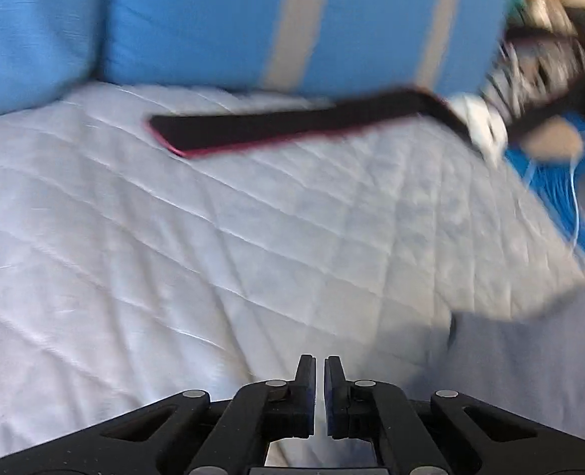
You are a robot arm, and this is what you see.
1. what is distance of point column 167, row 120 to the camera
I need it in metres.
Approx. 0.295 metres
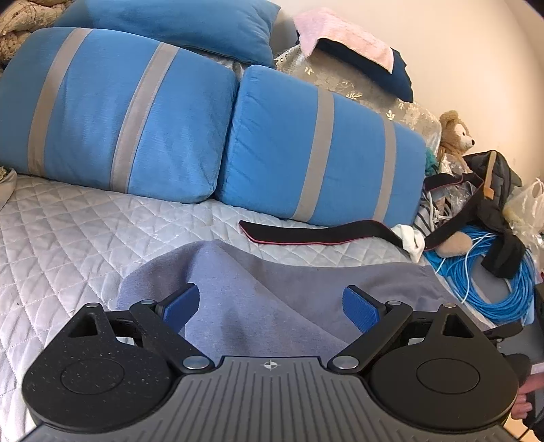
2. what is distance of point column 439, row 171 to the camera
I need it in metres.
Approx. 0.673 metres
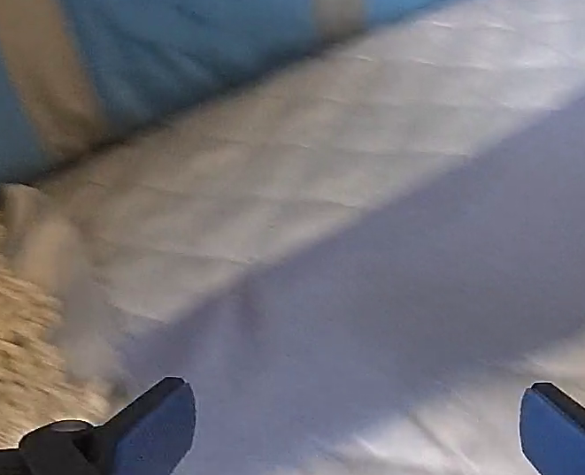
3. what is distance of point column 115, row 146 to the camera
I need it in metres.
Approx. 0.433 metres
